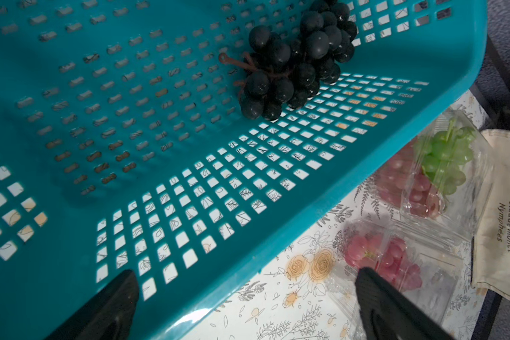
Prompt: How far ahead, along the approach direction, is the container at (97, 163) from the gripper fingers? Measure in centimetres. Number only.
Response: 7.7

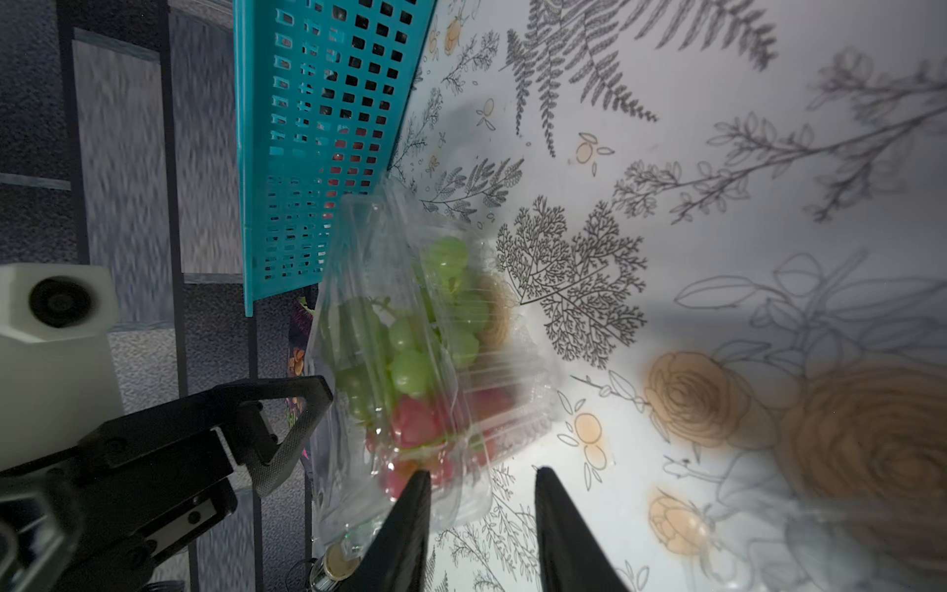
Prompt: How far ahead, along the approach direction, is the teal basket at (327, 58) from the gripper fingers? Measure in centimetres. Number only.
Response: 18.1

